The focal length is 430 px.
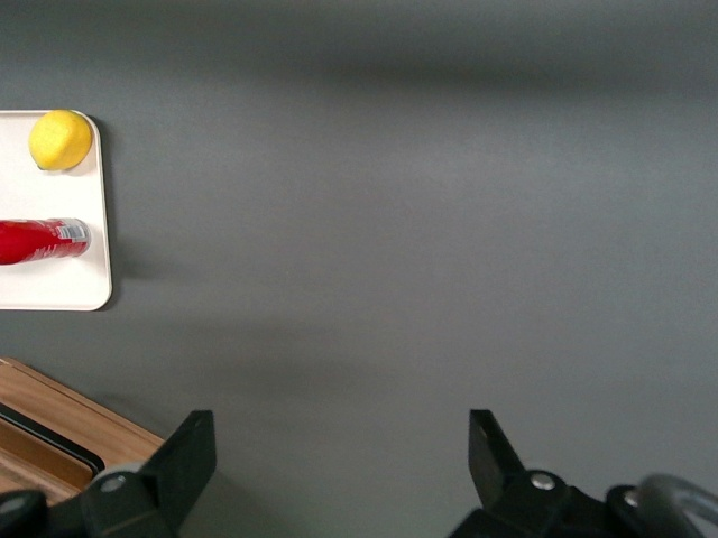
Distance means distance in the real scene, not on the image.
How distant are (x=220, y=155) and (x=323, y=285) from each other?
0.220 meters

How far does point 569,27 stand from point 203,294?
0.588 meters

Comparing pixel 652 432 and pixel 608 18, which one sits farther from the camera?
pixel 652 432

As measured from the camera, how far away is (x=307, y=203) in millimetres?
574

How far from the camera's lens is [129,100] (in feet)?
1.860

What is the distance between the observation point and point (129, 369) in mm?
614

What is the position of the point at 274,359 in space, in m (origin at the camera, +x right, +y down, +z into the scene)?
(-0.125, 0.125, 0.603)

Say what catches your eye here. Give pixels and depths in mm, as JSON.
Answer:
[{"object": "tray", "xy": [67, 287], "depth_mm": 600}]

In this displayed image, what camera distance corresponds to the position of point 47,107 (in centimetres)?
57.2

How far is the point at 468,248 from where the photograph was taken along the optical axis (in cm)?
57.3

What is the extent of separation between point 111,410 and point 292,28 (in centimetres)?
58.8

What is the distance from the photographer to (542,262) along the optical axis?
571mm

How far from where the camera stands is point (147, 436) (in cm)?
61.3

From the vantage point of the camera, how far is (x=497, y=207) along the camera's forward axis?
22.25 inches

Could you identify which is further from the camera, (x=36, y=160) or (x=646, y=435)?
(x=646, y=435)

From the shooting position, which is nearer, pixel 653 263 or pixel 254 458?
pixel 653 263

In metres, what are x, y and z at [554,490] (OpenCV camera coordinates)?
(0.040, 0.047, 0.090)

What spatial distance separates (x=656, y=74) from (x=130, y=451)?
838mm
